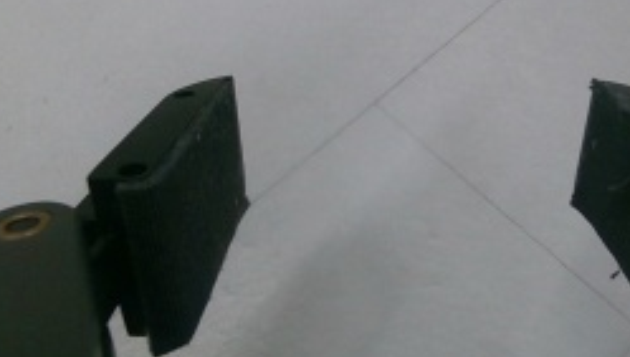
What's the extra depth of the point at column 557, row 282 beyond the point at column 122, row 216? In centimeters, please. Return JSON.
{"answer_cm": 5.2}

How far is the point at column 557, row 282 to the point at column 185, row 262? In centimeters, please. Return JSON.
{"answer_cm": 9.2}

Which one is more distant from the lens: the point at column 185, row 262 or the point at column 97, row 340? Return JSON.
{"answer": "point at column 185, row 262"}

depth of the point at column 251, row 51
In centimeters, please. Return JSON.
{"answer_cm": 17.3}

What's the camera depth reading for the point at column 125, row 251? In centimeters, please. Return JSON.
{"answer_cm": 8.2}

